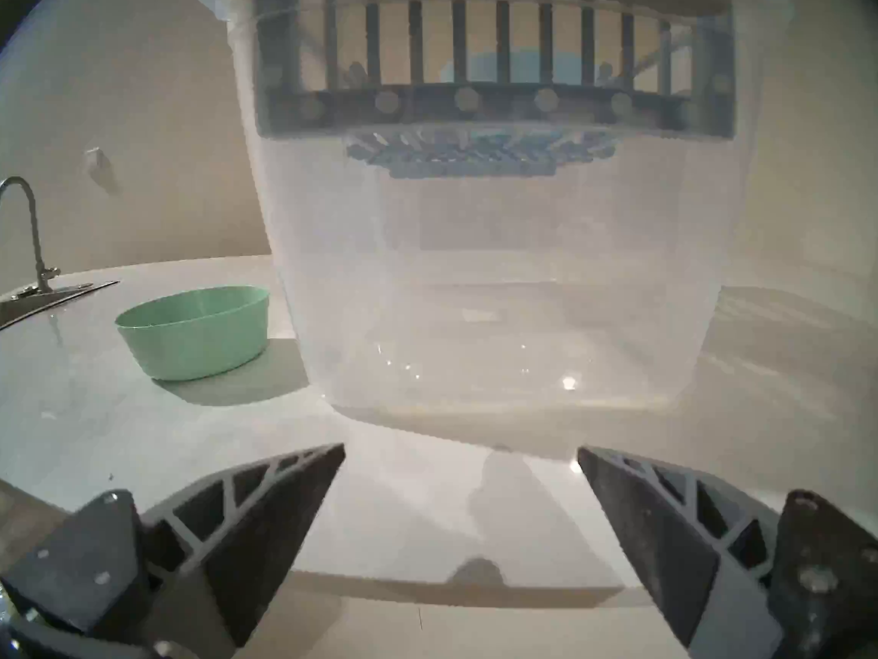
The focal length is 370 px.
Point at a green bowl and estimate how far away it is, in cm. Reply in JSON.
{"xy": [195, 331], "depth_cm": 22.8}
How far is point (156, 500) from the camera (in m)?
0.138
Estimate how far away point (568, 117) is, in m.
0.146
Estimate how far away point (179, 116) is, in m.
1.004
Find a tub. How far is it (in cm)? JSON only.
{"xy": [502, 290], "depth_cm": 18.0}
